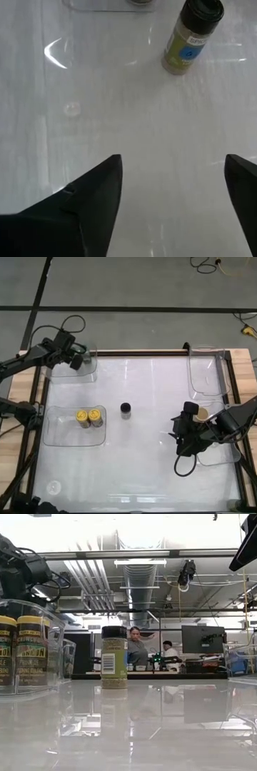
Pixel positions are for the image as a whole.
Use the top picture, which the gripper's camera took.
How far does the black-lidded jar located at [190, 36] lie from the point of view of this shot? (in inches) Roughly 10.2 inches
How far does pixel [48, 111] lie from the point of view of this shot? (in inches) Roughly 11.4 inches
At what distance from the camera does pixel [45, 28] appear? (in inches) Roughly 13.0 inches
